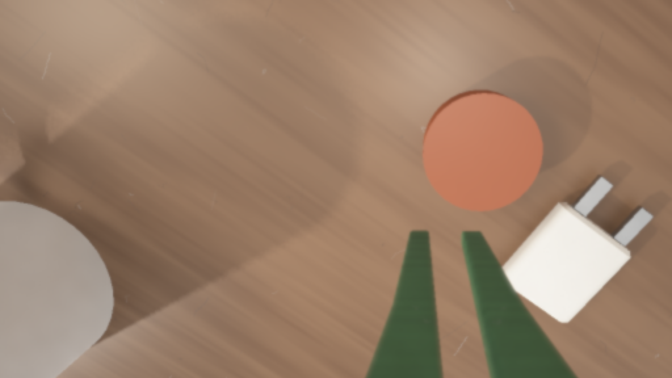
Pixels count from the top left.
Left or right of the gripper: the plug at pixel <572, 255>? Tell me briefly. I'd say right.
Give the depth of the point at <561, 252> relative to the camera. Tell me briefly. Roughly 21.3cm from the viewpoint.
To aim straight at the cap at pixel <482, 150>, how far up or down in the gripper's frame should the gripper travel? Tell me briefly. 0.7cm up.
Find the gripper displacement, left-right and up-down in the camera view, that aligns it with the point at <395, 126>. Tell me briefly. Move the gripper 1.5cm left and 1.2cm up.
